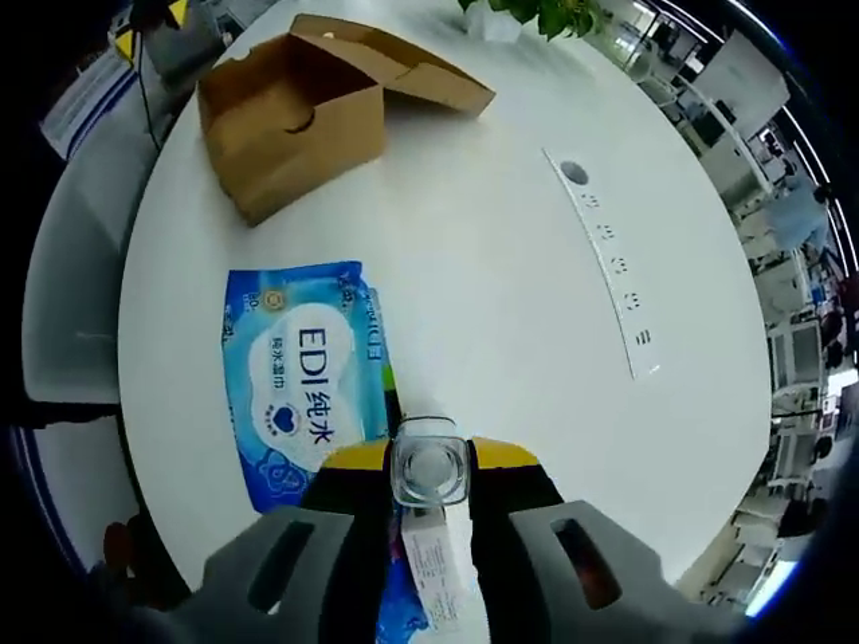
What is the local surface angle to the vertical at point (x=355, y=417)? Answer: Approx. 85°
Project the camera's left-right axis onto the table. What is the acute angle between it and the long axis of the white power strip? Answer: Approx. 76°
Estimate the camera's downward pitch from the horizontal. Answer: Approx. 76°
